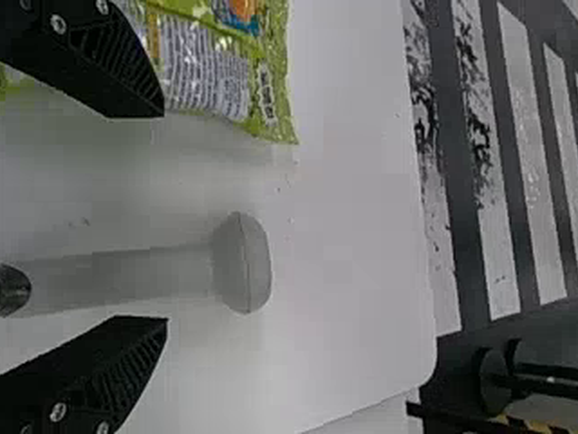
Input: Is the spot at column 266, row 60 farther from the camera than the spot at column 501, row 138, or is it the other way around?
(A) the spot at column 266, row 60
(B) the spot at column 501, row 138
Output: B
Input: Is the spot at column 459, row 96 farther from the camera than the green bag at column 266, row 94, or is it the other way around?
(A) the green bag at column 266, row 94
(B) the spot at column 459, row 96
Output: B
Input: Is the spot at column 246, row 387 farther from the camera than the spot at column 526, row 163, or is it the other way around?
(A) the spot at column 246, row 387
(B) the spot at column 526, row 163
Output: B
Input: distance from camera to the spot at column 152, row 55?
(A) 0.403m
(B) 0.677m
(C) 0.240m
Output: C
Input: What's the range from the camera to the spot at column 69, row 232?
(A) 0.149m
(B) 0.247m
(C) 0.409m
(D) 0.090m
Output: B
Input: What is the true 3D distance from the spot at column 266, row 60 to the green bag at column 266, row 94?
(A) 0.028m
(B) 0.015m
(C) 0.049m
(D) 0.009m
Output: A
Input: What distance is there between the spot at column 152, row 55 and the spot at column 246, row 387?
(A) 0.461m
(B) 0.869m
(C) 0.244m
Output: C
